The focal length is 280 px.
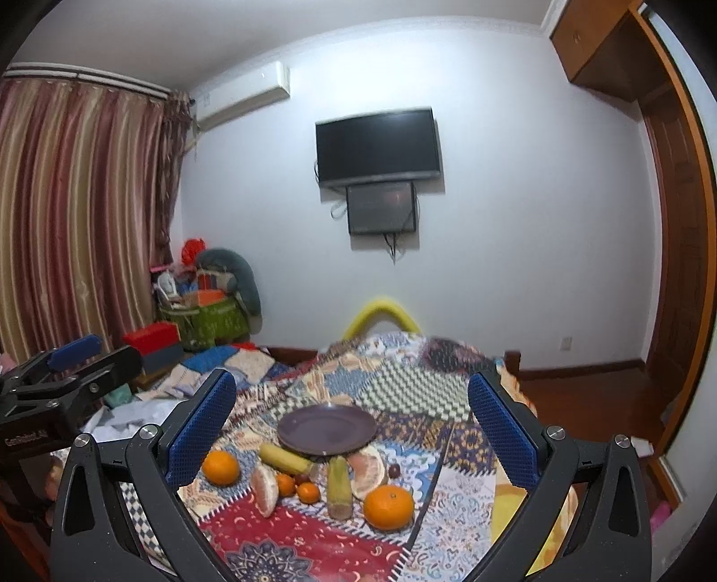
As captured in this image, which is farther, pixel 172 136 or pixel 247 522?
pixel 172 136

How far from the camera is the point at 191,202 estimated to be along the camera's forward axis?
1964 millimetres

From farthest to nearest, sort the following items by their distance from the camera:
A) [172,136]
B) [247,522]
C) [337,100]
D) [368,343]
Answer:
[172,136] > [337,100] > [368,343] > [247,522]

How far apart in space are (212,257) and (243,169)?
2.246 ft

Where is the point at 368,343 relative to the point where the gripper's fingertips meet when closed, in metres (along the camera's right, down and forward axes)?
(0.055, 0.106, 0.721)

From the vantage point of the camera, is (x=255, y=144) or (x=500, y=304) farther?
(x=255, y=144)

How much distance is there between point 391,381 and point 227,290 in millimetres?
1454

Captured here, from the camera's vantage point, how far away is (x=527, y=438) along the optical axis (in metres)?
0.064

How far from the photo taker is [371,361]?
76.7cm

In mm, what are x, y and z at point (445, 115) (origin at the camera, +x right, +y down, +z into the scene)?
(565, -1081, 1325)

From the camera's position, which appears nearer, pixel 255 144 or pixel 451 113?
pixel 451 113

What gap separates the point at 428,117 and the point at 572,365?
1835 mm

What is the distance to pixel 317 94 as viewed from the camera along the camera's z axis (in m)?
1.501

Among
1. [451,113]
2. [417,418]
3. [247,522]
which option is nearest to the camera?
[247,522]

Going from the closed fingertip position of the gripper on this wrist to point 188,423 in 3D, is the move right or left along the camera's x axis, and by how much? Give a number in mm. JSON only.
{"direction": "left", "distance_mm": 52}

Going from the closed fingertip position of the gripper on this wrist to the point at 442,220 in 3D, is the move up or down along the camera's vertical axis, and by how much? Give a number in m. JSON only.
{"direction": "up", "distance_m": 0.477}

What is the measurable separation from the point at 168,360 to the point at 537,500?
4.628 feet

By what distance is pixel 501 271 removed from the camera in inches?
56.67

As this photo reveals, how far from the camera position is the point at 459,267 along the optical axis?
1511 mm

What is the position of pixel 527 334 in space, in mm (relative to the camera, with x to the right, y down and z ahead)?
(1101, 231, 1465)

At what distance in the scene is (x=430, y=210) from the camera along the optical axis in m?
1.489

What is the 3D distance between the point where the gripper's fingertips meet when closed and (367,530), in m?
0.291

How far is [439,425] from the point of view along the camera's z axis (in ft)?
1.578

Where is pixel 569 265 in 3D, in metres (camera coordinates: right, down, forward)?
(1.329, -0.194, 1.290)

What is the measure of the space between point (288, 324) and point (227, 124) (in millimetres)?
1668

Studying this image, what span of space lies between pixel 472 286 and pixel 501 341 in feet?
1.328

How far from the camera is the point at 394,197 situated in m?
1.461
